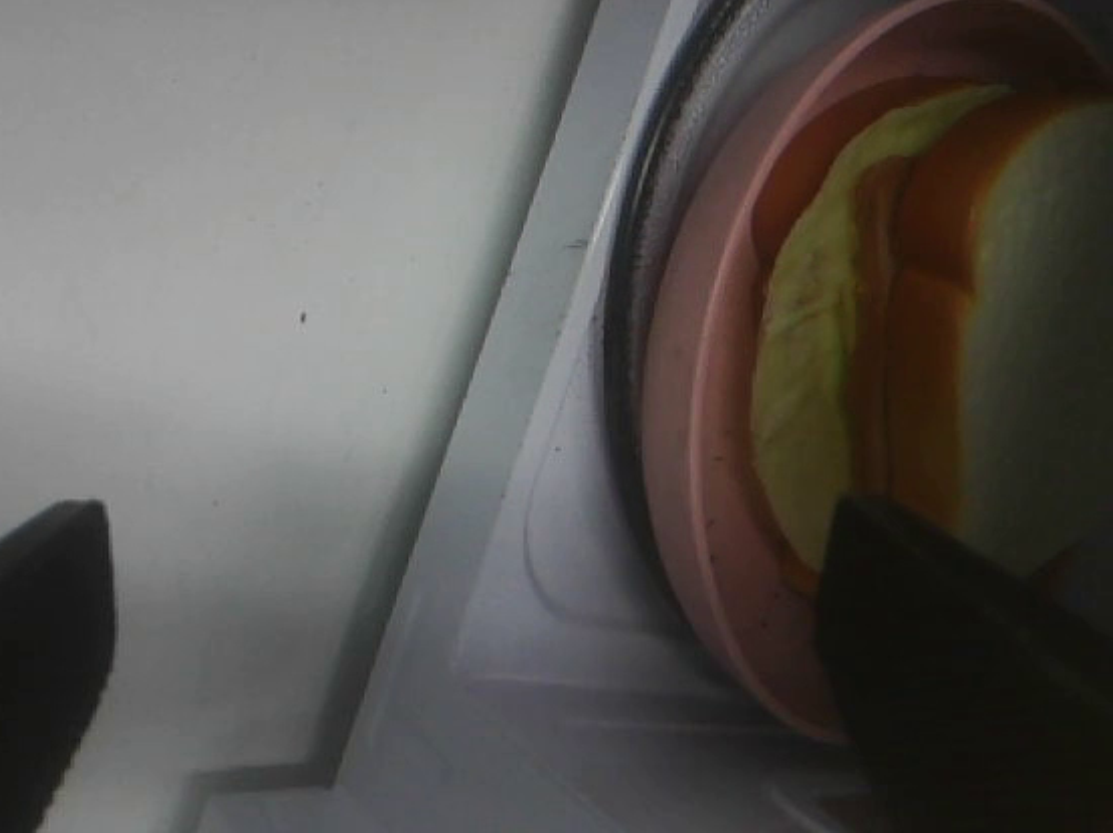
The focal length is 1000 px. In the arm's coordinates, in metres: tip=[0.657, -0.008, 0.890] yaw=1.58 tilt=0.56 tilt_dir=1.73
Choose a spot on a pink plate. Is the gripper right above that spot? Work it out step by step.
Pink plate: pixel (977, 33)
Going straight down, the gripper lands at: (130, 295)
Gap right in the picture ≈ 0.223 m
Gap up in the picture ≈ 0.062 m
Picture right, in the arm's axes = (cos(yaw), sin(yaw)) = (cos(1.58), sin(1.58)) = (-0.009, 1.000)
Picture up, in the arm's axes = (-sin(yaw), cos(yaw)) = (-1.000, -0.009)
Move = gap right * picture right + gap up * picture up = 0.223 * (-0.009, 1.000) + 0.062 * (-1.000, -0.009) = (-0.064, 0.222) m
Target = tip + move = (0.657, -0.008) + (-0.064, 0.222) = (0.593, 0.214) m
Length of the move = sqrt((-0.064)^2 + 0.222^2) = 0.231 m
Lined up (within 0.02 m)? 0.231 >= 0.02, so no
